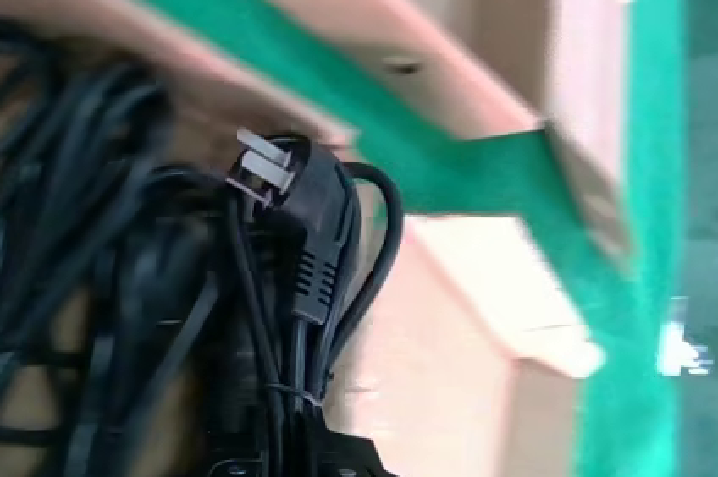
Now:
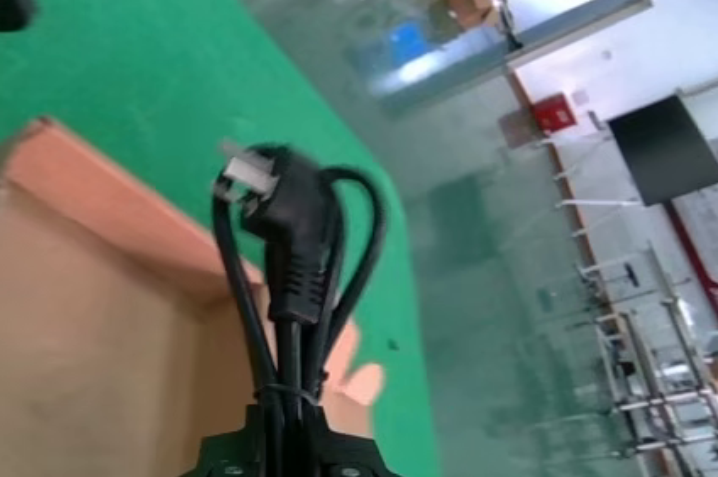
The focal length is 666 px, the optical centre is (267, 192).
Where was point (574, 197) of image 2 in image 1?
out of view
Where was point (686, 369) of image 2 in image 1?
out of view
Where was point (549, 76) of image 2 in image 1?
out of view
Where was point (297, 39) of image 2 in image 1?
out of view
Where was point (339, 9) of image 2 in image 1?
out of view
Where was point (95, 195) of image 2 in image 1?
out of view
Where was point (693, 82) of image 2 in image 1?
out of view
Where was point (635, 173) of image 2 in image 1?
out of view
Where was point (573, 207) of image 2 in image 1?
out of view
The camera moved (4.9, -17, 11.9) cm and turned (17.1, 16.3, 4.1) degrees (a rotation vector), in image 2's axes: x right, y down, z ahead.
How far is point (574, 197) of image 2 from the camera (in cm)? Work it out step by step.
In image 1: out of view, so can't triangulate
Estimated depth ≈ 583.0 cm
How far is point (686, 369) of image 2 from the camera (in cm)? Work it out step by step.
In image 1: out of view, so can't triangulate
Estimated depth ≈ 439.6 cm
